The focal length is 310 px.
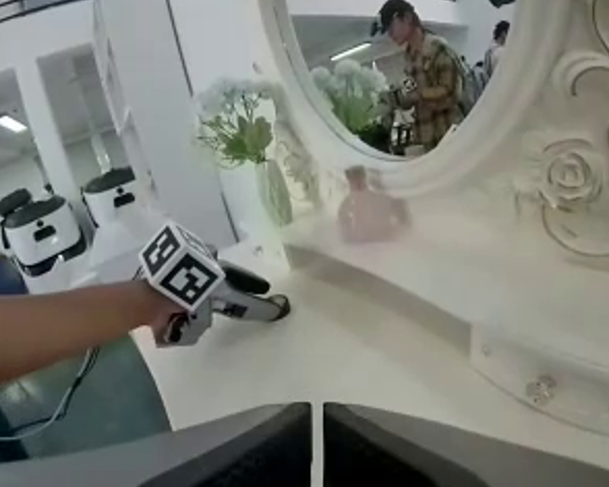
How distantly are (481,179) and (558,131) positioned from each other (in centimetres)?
10.1

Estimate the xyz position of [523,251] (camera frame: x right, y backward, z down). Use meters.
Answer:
(0.241, -0.301, 0.010)

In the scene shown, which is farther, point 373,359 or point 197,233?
point 197,233

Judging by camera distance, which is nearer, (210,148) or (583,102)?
(583,102)

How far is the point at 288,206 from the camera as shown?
640 mm

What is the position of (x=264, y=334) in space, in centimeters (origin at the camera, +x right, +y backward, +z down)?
(-6.0, -44.8, 13.4)

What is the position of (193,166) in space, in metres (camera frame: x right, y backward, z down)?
(-0.488, -1.317, -0.335)

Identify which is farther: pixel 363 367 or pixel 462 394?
pixel 363 367

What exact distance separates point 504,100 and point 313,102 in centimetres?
37.1

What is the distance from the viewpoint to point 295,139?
0.605m

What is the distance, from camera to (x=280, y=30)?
54.2 centimetres

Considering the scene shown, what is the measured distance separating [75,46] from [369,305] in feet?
12.749

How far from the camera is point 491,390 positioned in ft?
0.824

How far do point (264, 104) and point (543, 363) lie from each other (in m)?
0.596

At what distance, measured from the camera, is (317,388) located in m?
0.329

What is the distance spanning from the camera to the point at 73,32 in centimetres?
247.5

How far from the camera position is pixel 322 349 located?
38.2cm

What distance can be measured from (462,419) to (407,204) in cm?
29.4

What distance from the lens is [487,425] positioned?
8.77 inches

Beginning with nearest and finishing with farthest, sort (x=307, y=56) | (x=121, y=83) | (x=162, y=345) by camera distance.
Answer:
1. (x=162, y=345)
2. (x=307, y=56)
3. (x=121, y=83)

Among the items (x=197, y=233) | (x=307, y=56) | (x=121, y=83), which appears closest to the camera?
(x=307, y=56)

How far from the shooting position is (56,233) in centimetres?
222.5
